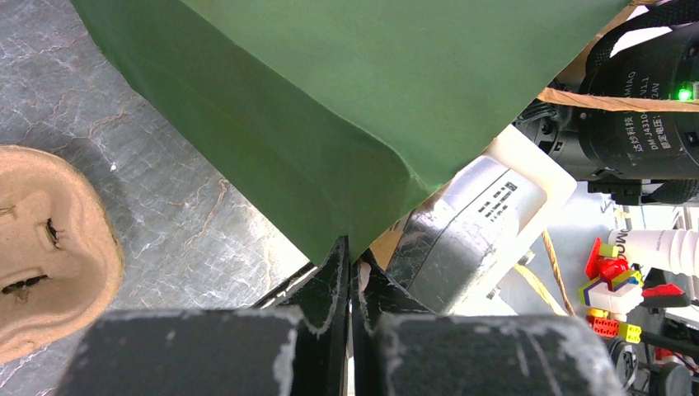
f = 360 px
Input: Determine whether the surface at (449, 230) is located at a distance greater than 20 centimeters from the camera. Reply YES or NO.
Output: NO
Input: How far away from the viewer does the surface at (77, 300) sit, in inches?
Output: Somewhere near 8.0 inches.
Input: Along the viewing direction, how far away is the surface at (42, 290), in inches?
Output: About 8.3 inches from the camera.
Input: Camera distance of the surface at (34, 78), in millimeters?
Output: Approximately 238 millimeters.
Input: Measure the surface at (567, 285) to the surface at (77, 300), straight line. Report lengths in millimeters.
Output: ~739 millimeters
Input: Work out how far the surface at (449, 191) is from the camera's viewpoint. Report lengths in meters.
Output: 0.106 meters from the camera.
